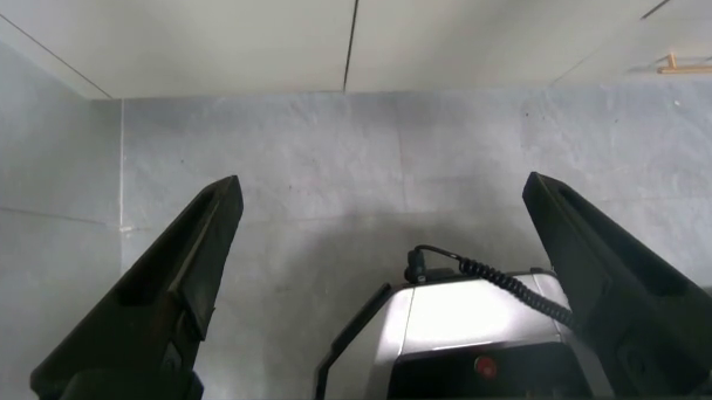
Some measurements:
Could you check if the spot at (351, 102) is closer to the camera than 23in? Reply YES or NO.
NO
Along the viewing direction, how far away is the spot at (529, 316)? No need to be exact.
About 21in.
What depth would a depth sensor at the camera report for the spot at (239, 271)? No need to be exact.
The depth is 29in.
